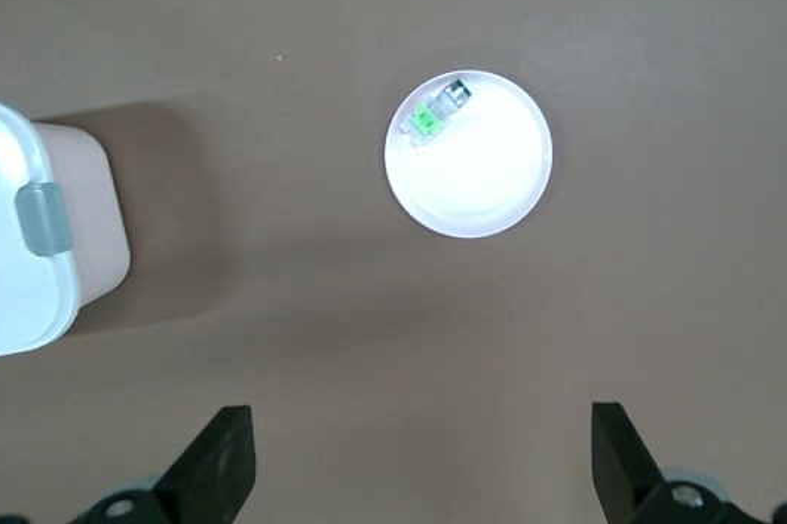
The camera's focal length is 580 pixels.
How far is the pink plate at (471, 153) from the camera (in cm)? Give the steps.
Physical span ≈ 18.7 cm
Edges: (409, 214), (527, 95)
Apparent span = √((527 - 409)² + (214 - 95)²) = 168 px
Distance from the camera = focal length × physical span / apparent span = 580 × 18.7 / 168 = 64.6 cm
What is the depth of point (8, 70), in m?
0.662
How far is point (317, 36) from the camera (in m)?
0.645
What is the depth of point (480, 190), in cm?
65.7
